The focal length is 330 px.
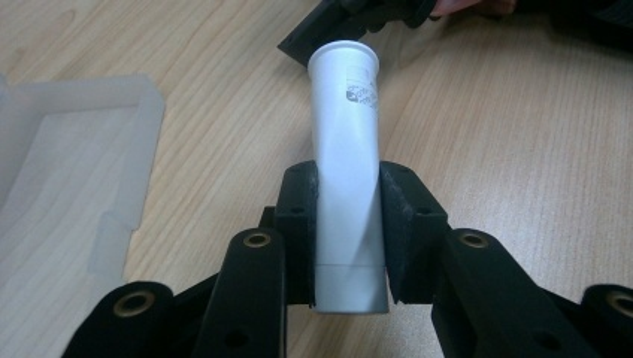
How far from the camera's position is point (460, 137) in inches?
5.97

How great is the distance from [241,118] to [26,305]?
0.385 ft

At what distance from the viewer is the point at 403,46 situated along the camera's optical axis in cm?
18.2

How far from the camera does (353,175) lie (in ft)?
0.298

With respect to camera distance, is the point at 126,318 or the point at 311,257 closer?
the point at 126,318

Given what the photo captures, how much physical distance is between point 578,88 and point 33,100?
0.281 meters

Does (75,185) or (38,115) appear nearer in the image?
(75,185)

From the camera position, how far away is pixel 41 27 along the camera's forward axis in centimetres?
21.2

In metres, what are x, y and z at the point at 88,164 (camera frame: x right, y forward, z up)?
(-0.111, 0.157, 0.007)

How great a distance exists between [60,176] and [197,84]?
0.081m

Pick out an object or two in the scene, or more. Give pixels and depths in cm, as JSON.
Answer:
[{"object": "translucent plastic box", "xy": [67, 163], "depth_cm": 15.9}, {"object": "white tube", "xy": [344, 179], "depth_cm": 9.1}]

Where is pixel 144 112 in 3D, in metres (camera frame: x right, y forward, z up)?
(-0.083, 0.154, 0.032)

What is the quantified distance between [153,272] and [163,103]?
0.285 ft

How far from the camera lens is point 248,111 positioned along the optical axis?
6.58 inches

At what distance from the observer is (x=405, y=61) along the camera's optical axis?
0.176 metres

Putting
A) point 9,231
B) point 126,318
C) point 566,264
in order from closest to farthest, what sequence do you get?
point 126,318 < point 566,264 < point 9,231

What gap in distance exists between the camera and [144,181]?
147 millimetres

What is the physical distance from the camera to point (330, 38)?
151 mm
